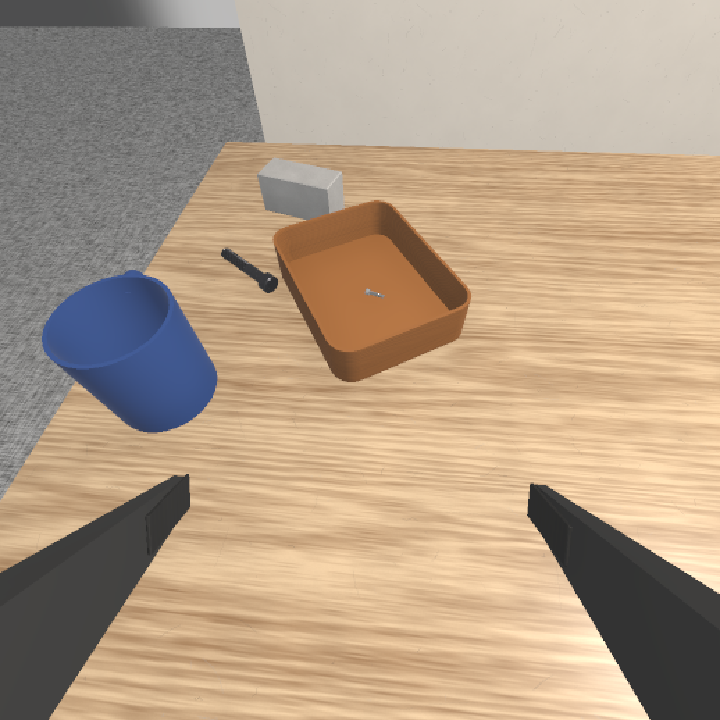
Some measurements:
The bolt at (250, 271) has a depth from the camera of 40.3 cm.
From where the picture was taken, the mug at (145, 375) is about 26.2 cm away.
Judging by eye, the tray at (378, 266) is 41.9 cm from the camera.
The distance between the lens and the block at (300, 189) is 44.0 cm.
The camera sees point (688, 512) at a depth of 27.2 cm.
Between point (672, 342) and point (559, 117), the one that lies farther from the camera is point (559, 117).
